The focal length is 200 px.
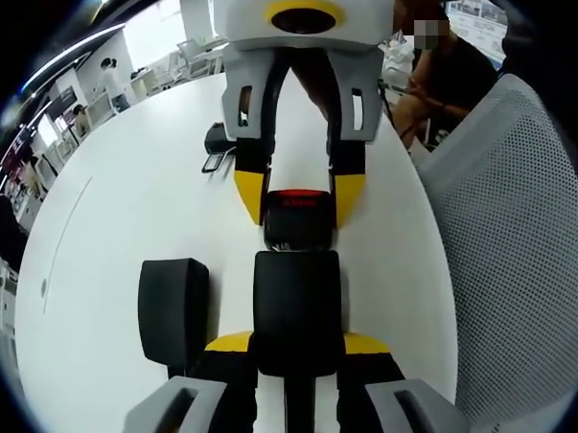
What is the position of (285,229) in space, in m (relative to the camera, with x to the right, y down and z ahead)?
(-0.003, 0.009, 0.143)

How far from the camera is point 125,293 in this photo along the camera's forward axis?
136 mm

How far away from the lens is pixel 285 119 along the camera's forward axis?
0.855 ft

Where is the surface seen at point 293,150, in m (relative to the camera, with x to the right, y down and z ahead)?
(0.005, -0.073, 0.218)

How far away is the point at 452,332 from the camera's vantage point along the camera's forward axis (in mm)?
104

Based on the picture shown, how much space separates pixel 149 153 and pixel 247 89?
0.240 m

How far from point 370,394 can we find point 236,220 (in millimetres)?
156

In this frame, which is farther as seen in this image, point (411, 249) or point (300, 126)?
point (300, 126)

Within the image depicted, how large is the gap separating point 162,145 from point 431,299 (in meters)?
0.383

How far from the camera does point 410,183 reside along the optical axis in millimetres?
188

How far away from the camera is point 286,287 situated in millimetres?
107

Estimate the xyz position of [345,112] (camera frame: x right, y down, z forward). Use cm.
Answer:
(3.5, -6.6, 11.3)

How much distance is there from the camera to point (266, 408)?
8.9cm

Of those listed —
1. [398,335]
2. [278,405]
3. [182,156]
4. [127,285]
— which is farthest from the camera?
[182,156]

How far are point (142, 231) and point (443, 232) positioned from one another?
1.055 feet

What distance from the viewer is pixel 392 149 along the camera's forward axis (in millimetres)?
219

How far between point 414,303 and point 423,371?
57mm

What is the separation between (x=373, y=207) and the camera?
17.2cm

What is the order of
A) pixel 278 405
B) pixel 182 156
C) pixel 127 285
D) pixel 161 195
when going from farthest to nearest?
pixel 182 156 → pixel 161 195 → pixel 127 285 → pixel 278 405

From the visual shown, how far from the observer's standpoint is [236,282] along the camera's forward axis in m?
0.141

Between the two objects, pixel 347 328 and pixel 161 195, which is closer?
pixel 347 328

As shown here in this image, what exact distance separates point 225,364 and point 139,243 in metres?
0.164

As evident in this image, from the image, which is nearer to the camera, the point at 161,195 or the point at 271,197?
the point at 271,197
